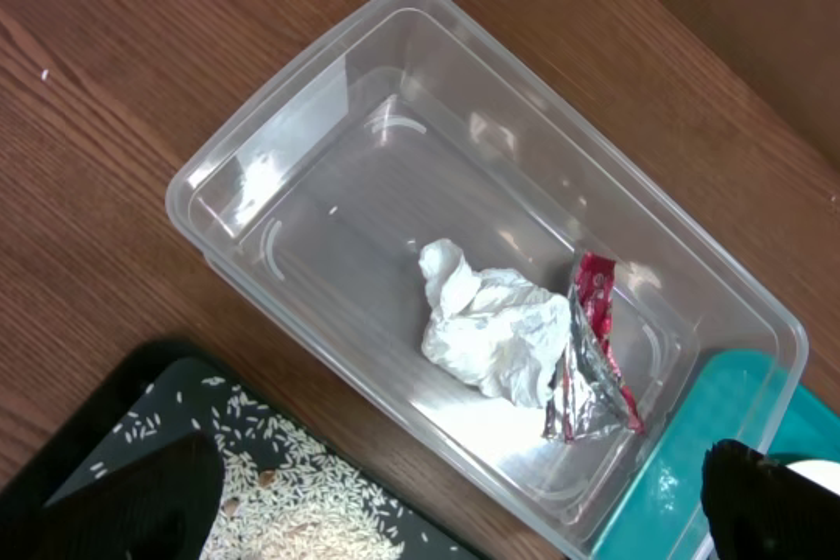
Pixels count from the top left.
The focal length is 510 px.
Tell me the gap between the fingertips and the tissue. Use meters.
About 0.222 m.

